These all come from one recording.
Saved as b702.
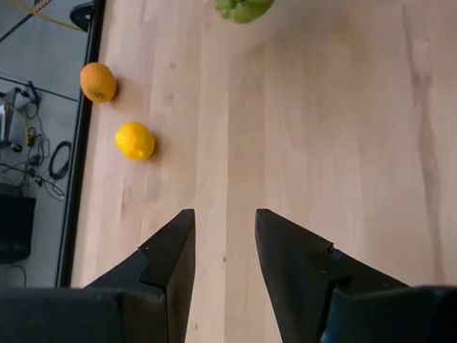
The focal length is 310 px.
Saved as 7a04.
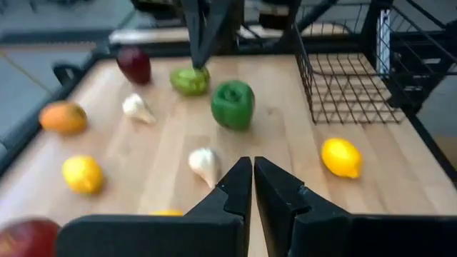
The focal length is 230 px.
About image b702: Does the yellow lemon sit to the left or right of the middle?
left
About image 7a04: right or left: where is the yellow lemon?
right
